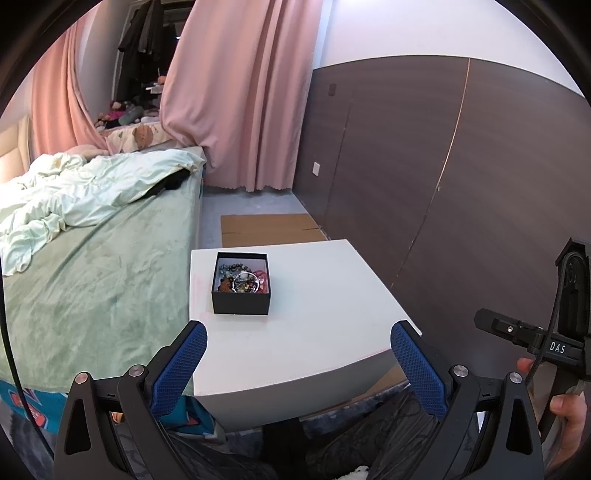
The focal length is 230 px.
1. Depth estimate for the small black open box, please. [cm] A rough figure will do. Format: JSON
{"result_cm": 44}
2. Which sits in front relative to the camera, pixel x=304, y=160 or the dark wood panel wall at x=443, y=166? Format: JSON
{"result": "dark wood panel wall at x=443, y=166"}
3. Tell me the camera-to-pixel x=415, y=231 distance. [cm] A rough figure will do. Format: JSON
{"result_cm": 82}
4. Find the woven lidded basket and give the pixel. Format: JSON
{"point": null}
